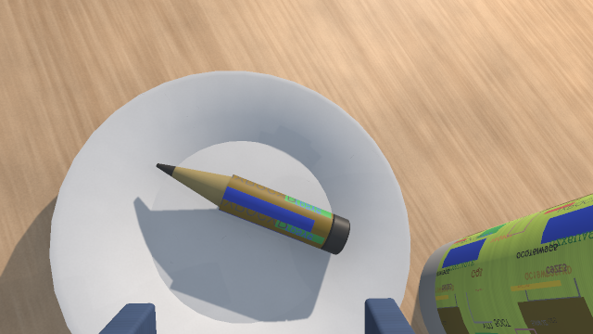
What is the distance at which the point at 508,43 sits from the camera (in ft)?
0.951

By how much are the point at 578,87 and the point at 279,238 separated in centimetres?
26.9

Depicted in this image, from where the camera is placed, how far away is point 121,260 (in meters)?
0.158

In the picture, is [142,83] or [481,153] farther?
[481,153]

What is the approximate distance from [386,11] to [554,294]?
0.217 metres

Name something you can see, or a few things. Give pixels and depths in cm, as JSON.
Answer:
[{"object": "marker", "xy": [267, 208], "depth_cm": 16.7}, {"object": "plate", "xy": [212, 251], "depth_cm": 17.3}]

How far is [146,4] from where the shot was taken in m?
0.223

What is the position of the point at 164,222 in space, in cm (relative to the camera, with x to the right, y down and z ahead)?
(-6.1, 2.6, 17.3)

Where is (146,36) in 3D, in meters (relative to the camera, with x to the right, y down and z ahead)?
(-0.086, -0.075, 0.215)

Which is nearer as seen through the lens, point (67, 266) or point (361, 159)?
point (67, 266)

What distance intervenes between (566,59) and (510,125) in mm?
100

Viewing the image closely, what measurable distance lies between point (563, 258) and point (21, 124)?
0.230m

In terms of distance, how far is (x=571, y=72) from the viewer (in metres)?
0.294

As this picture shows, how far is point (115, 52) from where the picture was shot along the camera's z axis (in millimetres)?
206

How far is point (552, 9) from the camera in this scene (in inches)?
12.66

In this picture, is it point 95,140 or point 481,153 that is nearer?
point 95,140

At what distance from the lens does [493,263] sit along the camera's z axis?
0.148 m

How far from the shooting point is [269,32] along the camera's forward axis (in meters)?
0.237
